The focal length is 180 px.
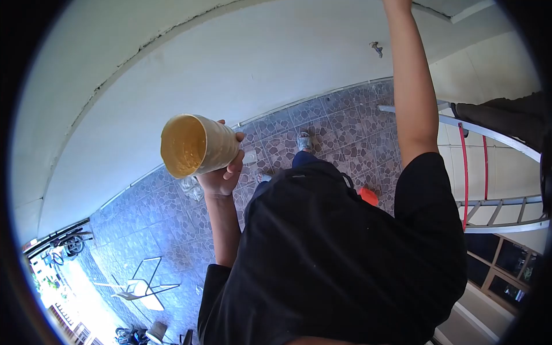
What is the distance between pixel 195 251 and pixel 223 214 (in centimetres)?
149.5

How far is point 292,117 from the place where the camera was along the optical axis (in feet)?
4.541

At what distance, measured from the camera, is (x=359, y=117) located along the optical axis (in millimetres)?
1391

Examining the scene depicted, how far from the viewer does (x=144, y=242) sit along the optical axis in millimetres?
1506

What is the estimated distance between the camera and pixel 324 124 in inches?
54.80

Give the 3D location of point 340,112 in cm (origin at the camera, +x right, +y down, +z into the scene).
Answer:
(54.2, -51.4, 138.0)

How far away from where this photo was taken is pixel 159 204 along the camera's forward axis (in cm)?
146.0

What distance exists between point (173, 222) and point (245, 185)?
0.847m

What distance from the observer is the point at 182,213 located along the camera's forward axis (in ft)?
4.828

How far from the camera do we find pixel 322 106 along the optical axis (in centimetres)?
138.0

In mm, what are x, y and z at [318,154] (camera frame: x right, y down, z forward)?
(350, -150, 1422)

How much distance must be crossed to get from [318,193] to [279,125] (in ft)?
3.801

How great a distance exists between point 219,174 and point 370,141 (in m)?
1.455

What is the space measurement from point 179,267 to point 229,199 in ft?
5.870

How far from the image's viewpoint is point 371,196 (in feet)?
4.755

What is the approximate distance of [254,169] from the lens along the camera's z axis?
1426mm

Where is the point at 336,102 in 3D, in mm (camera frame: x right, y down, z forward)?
(515, -602, 1378)
